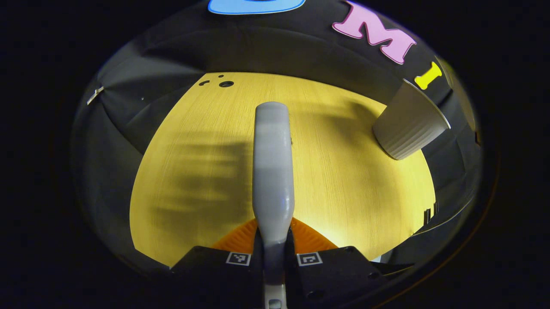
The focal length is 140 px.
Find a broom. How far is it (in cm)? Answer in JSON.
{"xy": [273, 167], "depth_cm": 10.3}
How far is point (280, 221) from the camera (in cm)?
9.2
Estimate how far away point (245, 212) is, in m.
0.173
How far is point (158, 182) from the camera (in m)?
0.165
